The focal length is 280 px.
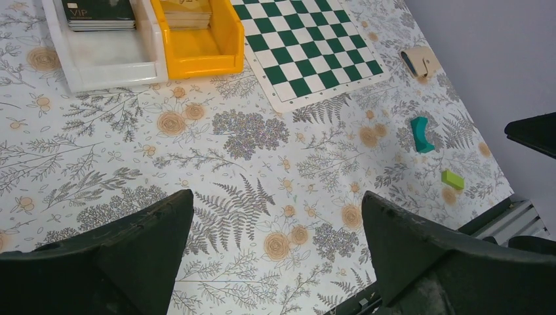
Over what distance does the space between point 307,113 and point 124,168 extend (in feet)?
1.024

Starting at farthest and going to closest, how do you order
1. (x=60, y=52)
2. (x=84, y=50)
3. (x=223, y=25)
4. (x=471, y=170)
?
(x=471, y=170), (x=223, y=25), (x=84, y=50), (x=60, y=52)

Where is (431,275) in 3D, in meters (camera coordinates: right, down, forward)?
(0.043, 0.033, 0.080)

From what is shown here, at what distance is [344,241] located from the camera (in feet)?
1.499

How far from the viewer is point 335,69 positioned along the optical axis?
59.1 centimetres

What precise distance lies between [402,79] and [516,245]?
0.407 meters

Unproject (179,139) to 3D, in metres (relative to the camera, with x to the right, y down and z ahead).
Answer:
(-0.145, -0.031, 0.412)

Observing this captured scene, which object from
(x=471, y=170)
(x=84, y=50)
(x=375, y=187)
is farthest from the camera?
(x=471, y=170)

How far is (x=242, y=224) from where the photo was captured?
15.87 inches

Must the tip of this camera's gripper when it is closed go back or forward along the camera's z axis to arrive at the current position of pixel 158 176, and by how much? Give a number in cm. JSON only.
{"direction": "forward", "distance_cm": 23.3}

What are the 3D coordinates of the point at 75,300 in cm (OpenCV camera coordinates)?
(-4.7, 3.3, 6.5)

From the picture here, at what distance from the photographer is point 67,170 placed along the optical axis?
0.343 m

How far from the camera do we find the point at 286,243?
418mm

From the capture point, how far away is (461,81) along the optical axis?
2.446ft

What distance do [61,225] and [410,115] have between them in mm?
657

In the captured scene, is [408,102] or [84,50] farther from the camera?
[408,102]

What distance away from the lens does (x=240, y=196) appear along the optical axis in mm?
417

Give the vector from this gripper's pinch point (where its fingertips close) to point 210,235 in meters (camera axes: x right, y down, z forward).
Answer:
(-0.092, 0.083, 0.232)

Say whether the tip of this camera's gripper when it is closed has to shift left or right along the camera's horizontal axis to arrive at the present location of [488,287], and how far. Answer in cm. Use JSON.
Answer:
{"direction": "right", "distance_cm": 4.6}

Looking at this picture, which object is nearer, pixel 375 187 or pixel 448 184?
pixel 375 187

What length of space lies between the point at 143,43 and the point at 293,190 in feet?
1.063

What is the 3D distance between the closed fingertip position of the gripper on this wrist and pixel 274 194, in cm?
29.2

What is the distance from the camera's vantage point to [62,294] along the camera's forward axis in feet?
0.199

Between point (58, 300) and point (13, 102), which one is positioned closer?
point (58, 300)

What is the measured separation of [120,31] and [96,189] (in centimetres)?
24.8

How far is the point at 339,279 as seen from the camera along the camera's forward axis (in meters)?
0.431

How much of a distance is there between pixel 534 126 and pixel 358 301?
0.323 meters
